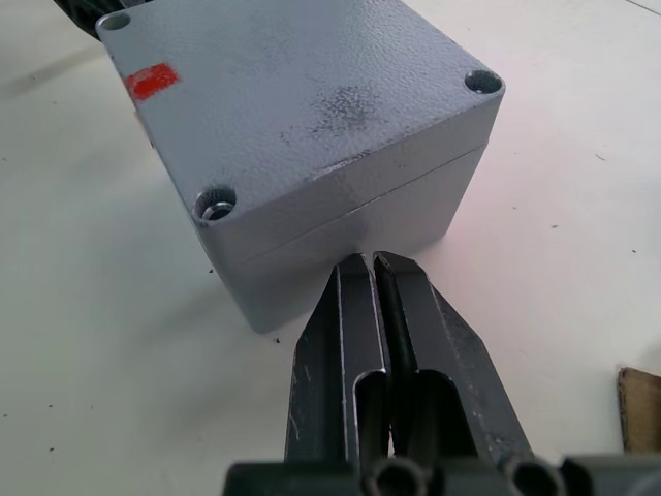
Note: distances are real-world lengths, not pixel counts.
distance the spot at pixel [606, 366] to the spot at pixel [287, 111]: 4.1 inches
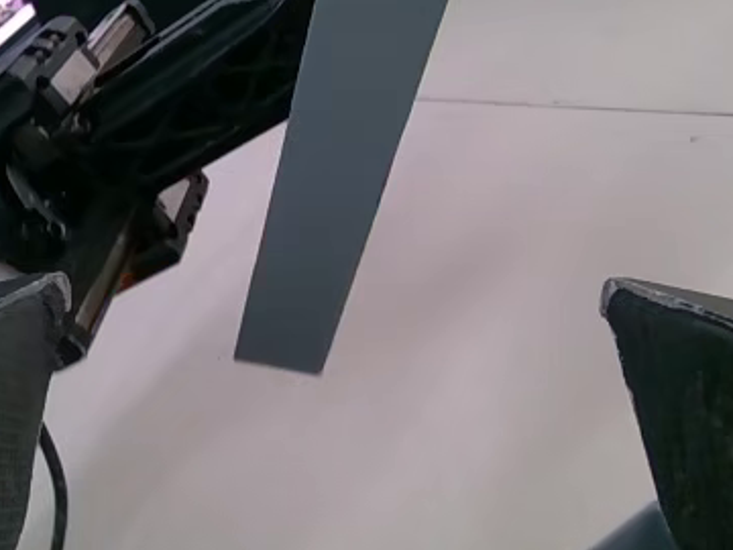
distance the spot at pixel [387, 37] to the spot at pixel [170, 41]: 3.4 inches
